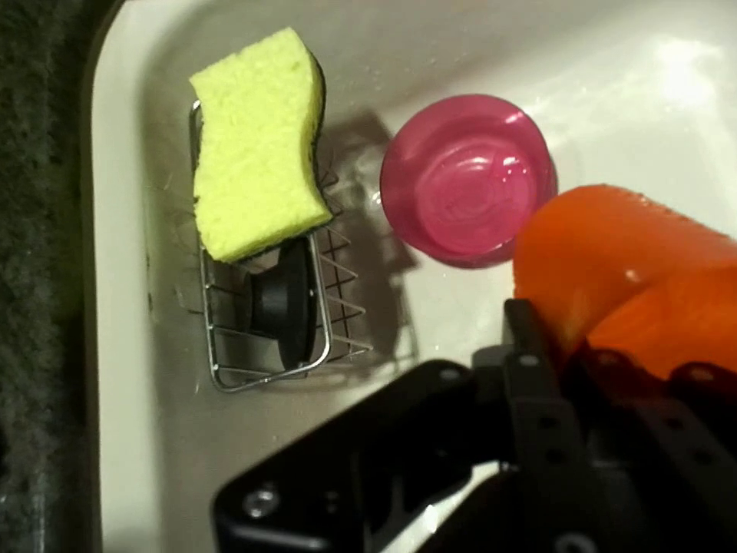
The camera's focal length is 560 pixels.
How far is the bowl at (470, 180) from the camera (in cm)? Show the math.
Physical span ≈ 12.4 cm
Opposite edges: (416, 248), (517, 106)
Span in the image = √((517 − 416)² + (248 − 106)²) = 174 px
Depth = focal length × physical span ÷ span in the image = 560 × 12.4 ÷ 174 = 39.9 cm
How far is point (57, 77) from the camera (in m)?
0.29
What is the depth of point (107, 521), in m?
0.23
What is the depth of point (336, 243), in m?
0.44
